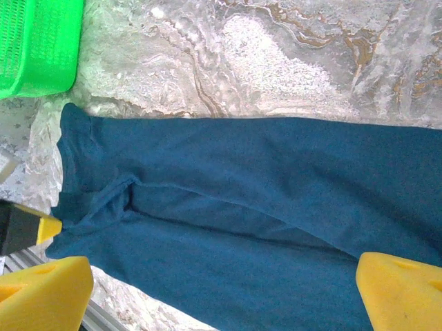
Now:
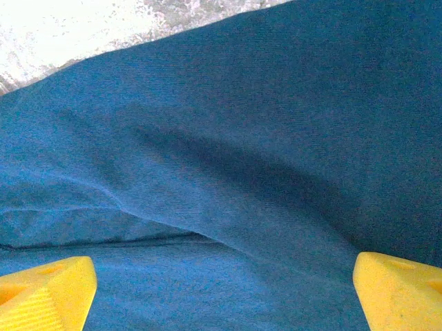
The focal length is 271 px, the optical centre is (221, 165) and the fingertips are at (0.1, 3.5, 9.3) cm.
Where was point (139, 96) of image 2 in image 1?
[327, 149]
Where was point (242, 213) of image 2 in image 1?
[380, 235]
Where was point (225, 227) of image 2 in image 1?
[360, 243]
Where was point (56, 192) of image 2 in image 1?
[222, 186]
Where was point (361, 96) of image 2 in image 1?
out of view
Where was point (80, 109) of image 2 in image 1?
[279, 143]
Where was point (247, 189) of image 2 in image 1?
[388, 221]
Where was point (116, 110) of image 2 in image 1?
[304, 151]
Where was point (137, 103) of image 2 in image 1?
[323, 152]
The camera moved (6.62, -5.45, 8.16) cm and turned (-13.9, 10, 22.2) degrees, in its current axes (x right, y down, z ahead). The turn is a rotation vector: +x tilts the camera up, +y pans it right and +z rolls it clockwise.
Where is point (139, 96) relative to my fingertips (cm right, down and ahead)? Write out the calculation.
Match in image 1: (327, 149)
Lens distortion: small
Corrected for the turn = (327, 149) rotated by (13.9, -10, -22.2) degrees = (254, 53)
Parallax in x = 254 − 139 = 115 px
Pixels from centre = 254 − 221 = 33 px
Depth = (focal length × move right − pixels from centre × move ahead) / parallax = (271 × 6.62 − 33 × 8.16) / 115 = (1794.02 − 269.28) / 115 = 1524.74 / 115 = 13.3 cm
Right of the camera = (x − centre x) × depth / focal length = (139 − 221) × 13.3 / 271 = -4.0 cm
Down from the camera = (y − centre y) × depth / focal length = (96 − 165) × 13.3 / 271 = -3.4 cm
From the fingertips = (right, down, depth) − fingertips = (-4.0, -3.4, 13.3) − (0.1, 3.5, 9.3) = (-4.1, -6.9, 4.0) cm
If I closed now, would that point be between the fingertips? no
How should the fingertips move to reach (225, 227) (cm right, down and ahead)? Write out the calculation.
Match in image 1: (360, 243)
Lens distortion: small
Corrected for the turn = (360, 243) rotated by (13.9, -10, -22.2) degrees = (309, 130)
Parallax in y = 130 − 227 = -97 px
Pixels from centre = 130 − 165 = -35 px
Depth = (focal length × move down − pixels from centre × move ahead) / parallax = (271 × (-5.45) − (-35) × 8.16) / (-97) = (-1476.95 − (-285.6)) / (-97) = -1191.35 / (-97) = 12.3 cm
Right of the camera = (x − centre x) × depth / focal length = (225 − 221) × 12.3 / 271 = 0.2 cm
Down from the camera = (y − centre y) × depth / focal length = (227 − 165) × 12.3 / 271 = 2.8 cm
From the fingertips = (right, down, depth) − fingertips = (0.2, 2.8, 12.3) − (0.1, 3.5, 9.3) = (0.1, -0.7, 3.0) cm
If I closed now, would that point be between the fingertips? no
